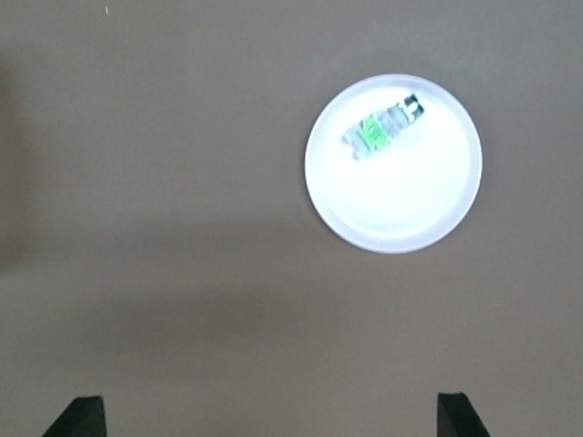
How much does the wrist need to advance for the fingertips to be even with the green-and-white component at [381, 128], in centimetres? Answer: about 41.8 cm
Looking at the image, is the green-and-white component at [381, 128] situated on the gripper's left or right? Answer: right
